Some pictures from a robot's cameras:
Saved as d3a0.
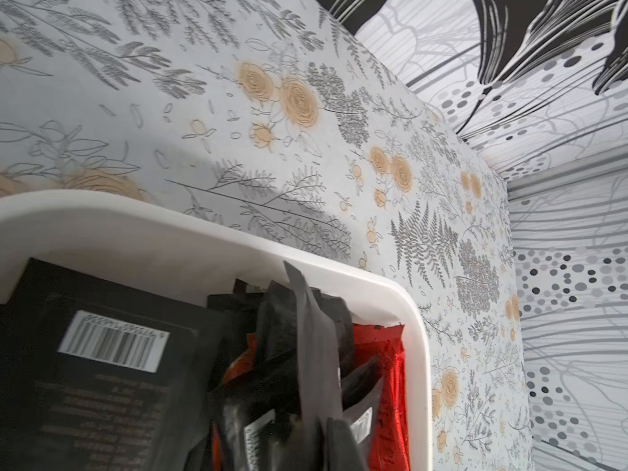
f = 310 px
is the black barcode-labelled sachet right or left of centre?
left

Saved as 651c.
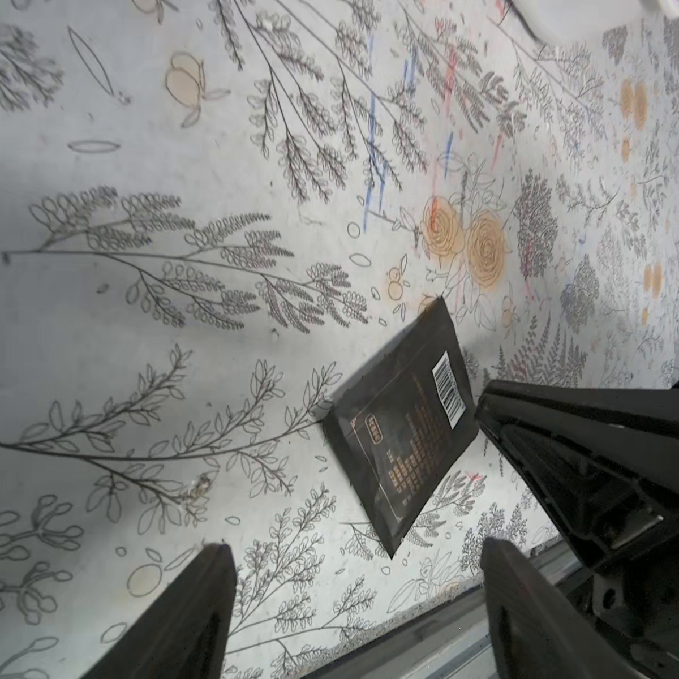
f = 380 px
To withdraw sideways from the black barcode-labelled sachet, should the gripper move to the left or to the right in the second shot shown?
left

